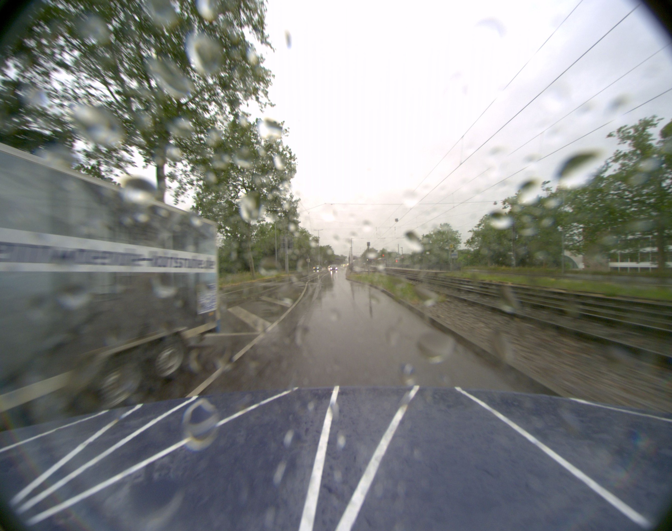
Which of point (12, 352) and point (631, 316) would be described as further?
point (631, 316)

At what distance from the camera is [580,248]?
112 ft

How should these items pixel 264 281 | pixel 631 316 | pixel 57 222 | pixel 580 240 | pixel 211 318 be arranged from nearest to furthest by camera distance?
pixel 57 222, pixel 211 318, pixel 631 316, pixel 264 281, pixel 580 240

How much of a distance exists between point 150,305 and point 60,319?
3.40ft

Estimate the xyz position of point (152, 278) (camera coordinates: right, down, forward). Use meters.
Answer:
(-2.63, 0.14, 3.37)

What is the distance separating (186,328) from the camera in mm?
3969

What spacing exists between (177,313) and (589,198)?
32837mm

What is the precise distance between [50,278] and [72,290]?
21cm

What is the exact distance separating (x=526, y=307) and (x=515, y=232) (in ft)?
128

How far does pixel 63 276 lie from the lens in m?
2.34

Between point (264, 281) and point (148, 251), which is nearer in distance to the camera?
point (148, 251)

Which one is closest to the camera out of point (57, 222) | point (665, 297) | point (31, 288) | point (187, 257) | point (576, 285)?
point (31, 288)

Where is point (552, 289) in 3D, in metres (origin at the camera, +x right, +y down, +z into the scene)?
(10.44, 1.05, 11.48)

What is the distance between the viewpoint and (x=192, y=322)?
13.6 ft

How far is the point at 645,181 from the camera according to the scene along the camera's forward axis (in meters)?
19.4

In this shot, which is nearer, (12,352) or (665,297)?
(12,352)

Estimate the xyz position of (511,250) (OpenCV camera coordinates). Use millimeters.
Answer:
(34135, -3481, 46253)

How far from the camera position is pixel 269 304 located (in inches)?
431

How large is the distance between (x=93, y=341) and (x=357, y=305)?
7.63 meters

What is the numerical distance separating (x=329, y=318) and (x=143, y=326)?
5.01 metres

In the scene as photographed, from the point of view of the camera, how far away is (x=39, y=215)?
2175 mm

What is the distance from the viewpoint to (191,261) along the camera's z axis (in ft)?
13.8

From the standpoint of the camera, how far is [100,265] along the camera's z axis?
8.81 feet
